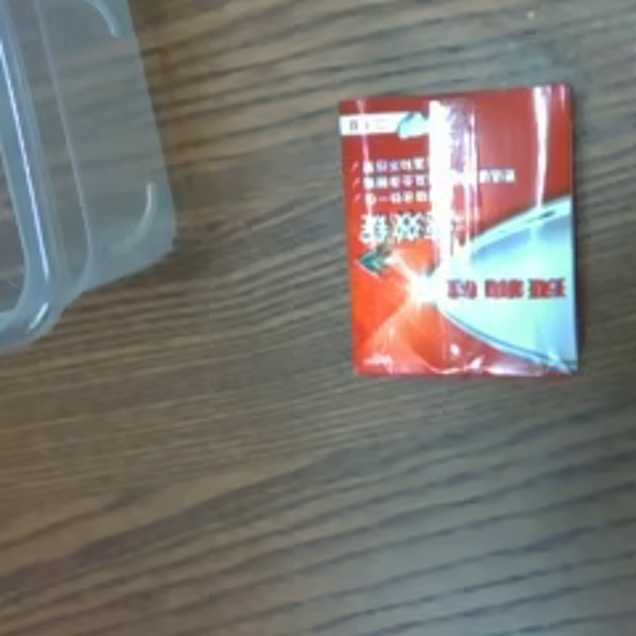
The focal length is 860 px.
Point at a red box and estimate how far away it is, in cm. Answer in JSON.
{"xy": [459, 160], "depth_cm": 25.8}
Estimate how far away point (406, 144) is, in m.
0.261
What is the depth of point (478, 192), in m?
0.257
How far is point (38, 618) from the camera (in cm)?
34.3
